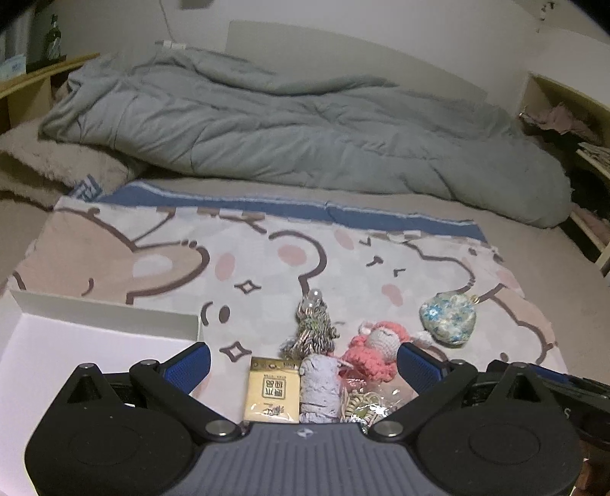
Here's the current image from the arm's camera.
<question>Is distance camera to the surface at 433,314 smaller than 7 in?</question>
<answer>no</answer>
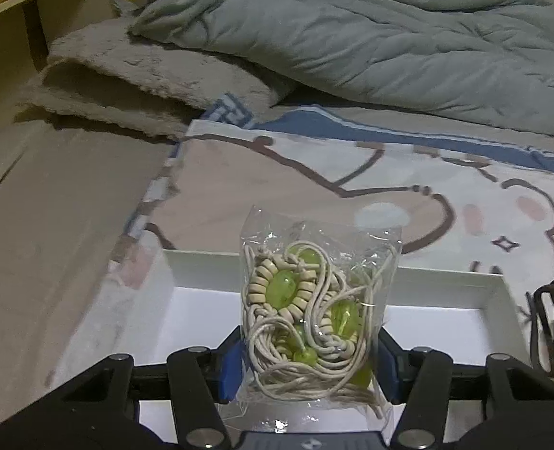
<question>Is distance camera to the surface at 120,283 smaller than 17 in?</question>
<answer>yes</answer>
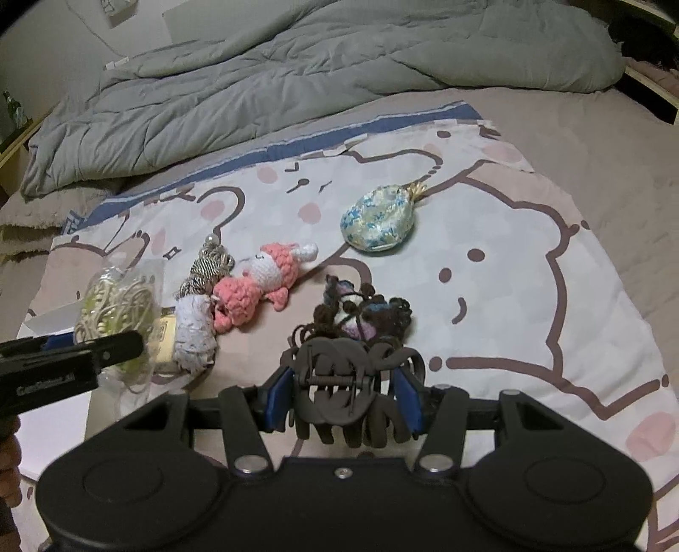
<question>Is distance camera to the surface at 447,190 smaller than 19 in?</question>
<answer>yes</answer>
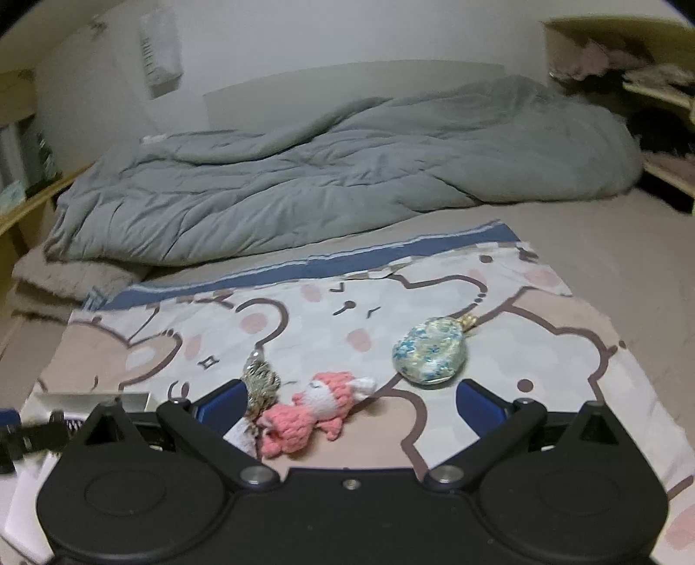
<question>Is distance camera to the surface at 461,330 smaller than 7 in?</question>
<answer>no</answer>
